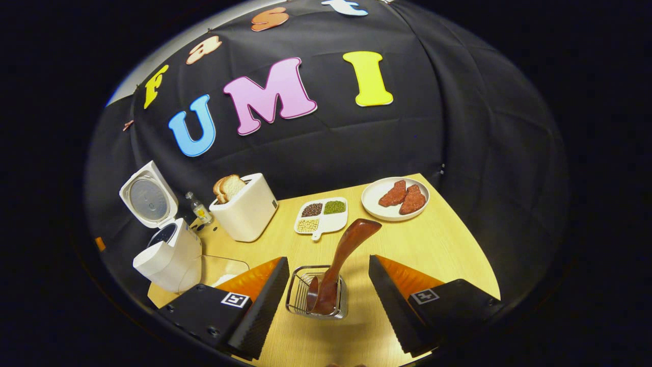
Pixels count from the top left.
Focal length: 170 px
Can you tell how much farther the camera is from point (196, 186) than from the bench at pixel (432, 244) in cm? 41.7
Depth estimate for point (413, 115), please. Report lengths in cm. 55.3
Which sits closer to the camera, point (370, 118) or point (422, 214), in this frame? point (422, 214)
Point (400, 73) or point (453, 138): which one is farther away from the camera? point (453, 138)
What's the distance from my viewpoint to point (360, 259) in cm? 30.9
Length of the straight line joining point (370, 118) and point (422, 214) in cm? 44.5
